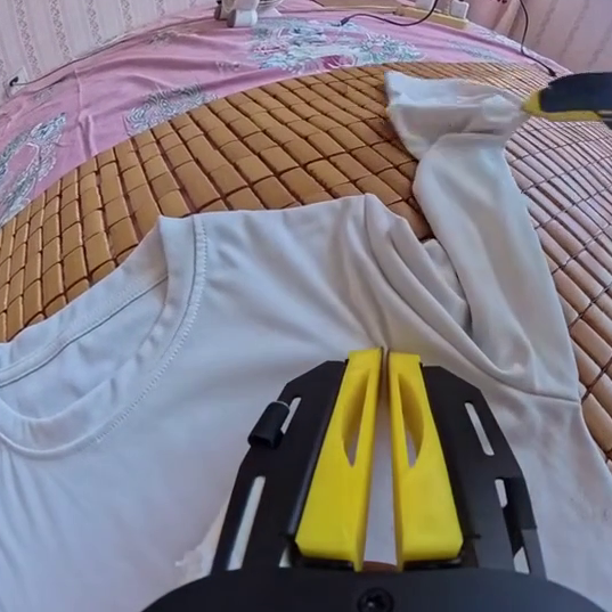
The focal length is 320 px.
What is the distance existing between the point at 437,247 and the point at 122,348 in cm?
21.3

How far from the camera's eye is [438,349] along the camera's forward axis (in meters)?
0.166

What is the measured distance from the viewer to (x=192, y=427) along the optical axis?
0.161 meters

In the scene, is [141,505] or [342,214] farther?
[342,214]

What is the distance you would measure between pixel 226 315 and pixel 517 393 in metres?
0.172

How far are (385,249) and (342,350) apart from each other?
66mm

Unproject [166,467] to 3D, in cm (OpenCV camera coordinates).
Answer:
(-7.8, 8.1, 15.2)

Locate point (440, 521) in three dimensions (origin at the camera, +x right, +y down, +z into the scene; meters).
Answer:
(0.027, 0.046, 0.054)

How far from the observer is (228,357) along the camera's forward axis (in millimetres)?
177

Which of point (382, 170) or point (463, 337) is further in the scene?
point (382, 170)

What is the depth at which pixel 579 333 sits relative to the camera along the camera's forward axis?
0.545 feet

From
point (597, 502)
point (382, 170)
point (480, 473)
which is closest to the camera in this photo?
point (480, 473)

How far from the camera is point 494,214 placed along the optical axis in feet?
0.665

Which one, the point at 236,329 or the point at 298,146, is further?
the point at 298,146

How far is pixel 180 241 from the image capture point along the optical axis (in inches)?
8.18

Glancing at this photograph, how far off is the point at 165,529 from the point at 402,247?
8.08 inches

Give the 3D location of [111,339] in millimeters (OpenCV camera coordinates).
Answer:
(-127, 17, 192)

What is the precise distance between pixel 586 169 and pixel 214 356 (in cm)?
43.7

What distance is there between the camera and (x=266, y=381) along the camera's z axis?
168 millimetres

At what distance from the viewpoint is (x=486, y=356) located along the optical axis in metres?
0.156

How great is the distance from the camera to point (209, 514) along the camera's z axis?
0.138m

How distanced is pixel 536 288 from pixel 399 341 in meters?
0.097

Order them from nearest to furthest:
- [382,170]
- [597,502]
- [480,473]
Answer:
[480,473] < [597,502] < [382,170]
